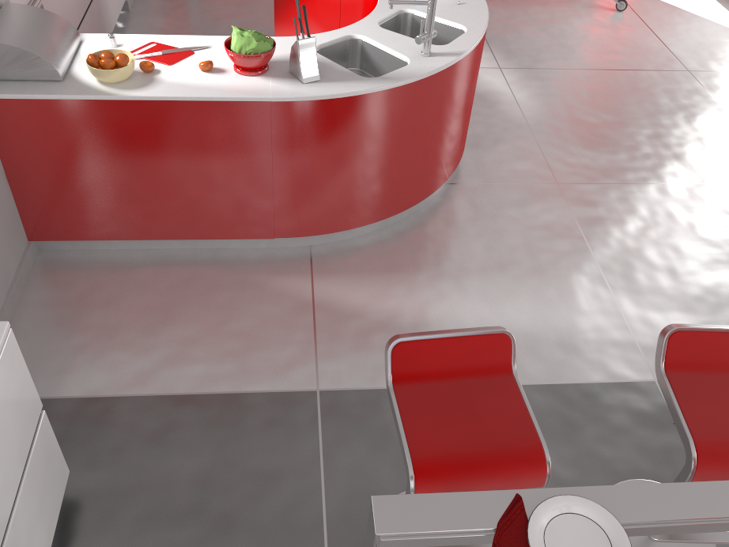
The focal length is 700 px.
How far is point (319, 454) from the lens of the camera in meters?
2.73

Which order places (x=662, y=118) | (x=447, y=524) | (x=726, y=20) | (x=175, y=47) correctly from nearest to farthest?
(x=447, y=524) → (x=175, y=47) → (x=662, y=118) → (x=726, y=20)

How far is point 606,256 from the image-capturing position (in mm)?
3751

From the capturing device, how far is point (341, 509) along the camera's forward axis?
2569 mm

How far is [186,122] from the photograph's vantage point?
10.0 ft

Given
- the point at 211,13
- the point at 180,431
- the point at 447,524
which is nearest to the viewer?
the point at 447,524

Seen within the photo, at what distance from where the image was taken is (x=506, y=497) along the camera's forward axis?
60.4 inches

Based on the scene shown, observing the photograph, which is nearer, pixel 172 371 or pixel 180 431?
pixel 180 431

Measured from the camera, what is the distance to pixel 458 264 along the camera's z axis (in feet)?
11.9

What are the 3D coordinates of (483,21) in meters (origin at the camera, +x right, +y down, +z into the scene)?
(0.63, -1.34, 3.75)

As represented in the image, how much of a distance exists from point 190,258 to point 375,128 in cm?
114

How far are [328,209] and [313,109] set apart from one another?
0.57m

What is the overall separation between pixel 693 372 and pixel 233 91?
210 centimetres

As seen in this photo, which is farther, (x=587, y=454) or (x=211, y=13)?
(x=211, y=13)

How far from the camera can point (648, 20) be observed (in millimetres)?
6199

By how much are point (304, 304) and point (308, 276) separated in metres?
0.20

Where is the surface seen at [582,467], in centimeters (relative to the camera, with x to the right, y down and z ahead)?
(86, 77, 277)

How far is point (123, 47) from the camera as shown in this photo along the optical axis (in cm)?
328

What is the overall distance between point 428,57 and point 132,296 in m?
1.82

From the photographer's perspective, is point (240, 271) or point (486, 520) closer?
point (486, 520)

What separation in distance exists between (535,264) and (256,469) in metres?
1.83

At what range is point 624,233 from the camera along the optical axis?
3.91m

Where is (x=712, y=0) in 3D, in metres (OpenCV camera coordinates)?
(3.27, -2.56, 6.65)
